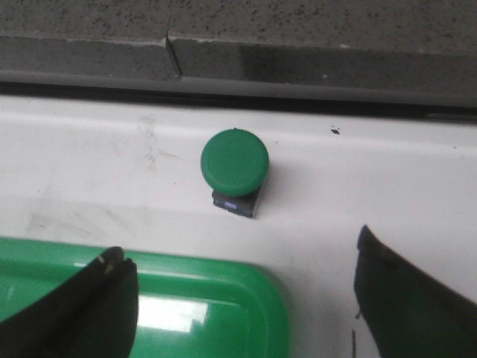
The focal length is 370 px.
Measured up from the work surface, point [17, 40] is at 3 inches.
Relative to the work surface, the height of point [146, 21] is 4 inches.
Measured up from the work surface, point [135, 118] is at 0 inches.
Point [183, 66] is 3 inches above the work surface.
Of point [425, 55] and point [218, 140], point [218, 140] is lower.
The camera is 10 inches above the work surface.
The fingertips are 5 inches off the work surface.
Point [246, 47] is 4 inches above the work surface.
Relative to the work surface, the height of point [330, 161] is 0 inches.
